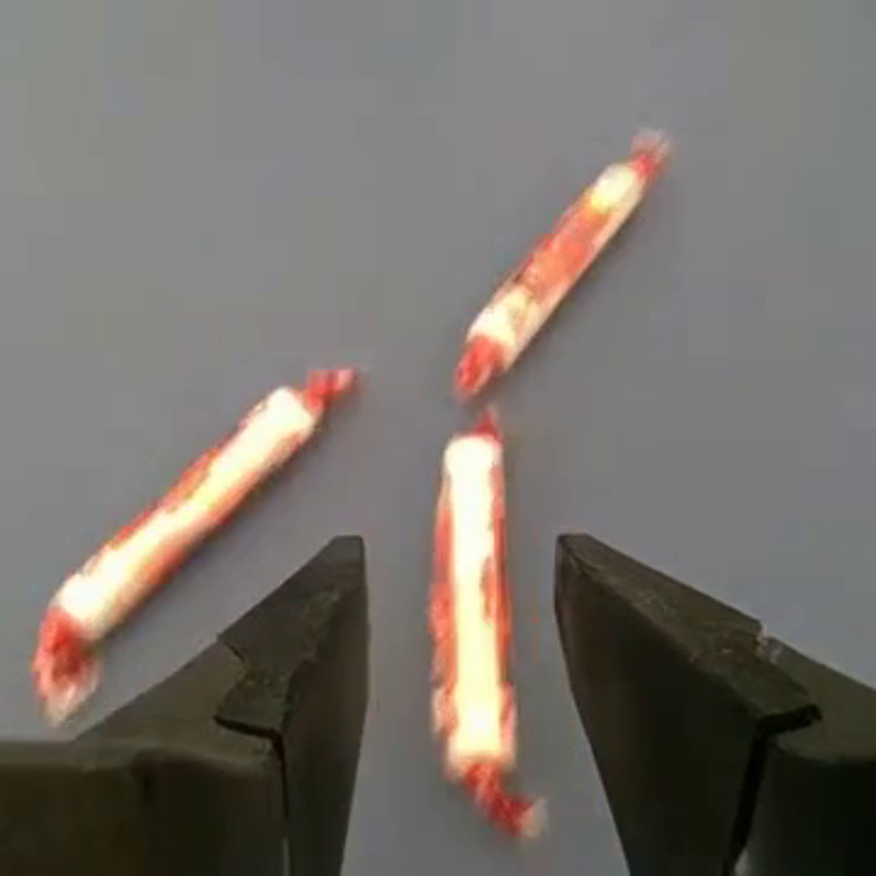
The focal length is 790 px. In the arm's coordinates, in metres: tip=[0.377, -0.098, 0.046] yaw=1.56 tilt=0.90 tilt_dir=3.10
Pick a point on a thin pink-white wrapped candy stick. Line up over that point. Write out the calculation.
Thin pink-white wrapped candy stick: pixel (465, 609)
Where the gripper would land: (432, 667)
Error right in the picture ≈ 0.006 m
Error up in the picture ≈ 0.010 m
Picture right, in the arm's axes = (cos(yaw), sin(yaw)) = (cos(1.56), sin(1.56)) = (0.011, 1.000)
Picture up, in the arm's axes = (-sin(yaw), cos(yaw)) = (-1.000, 0.011)
Move = error right × picture right + error up × picture up = 0.006 × (0.011, 1.000) + 0.010 × (-1.000, 0.011) = (-0.010, 0.006) m
Target = tip + move = (0.377, -0.098) + (-0.010, 0.006) = (0.367, -0.092) m
Length of the move = √((-0.010)² + 0.006²) = 0.012 m
Lined up before the move (within 0.02 m)? 0.012 < 0.02, so yes
